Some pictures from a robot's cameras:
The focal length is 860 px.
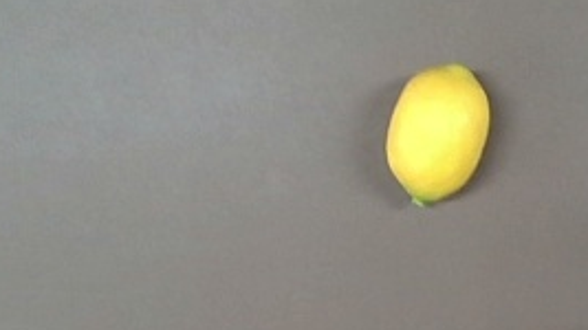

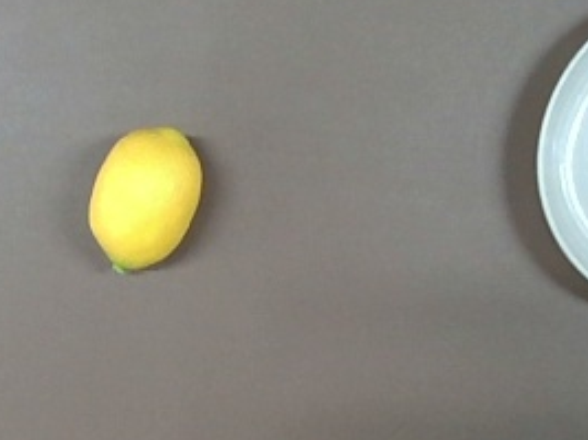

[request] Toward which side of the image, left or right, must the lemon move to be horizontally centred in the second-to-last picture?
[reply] left
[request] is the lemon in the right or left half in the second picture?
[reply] left
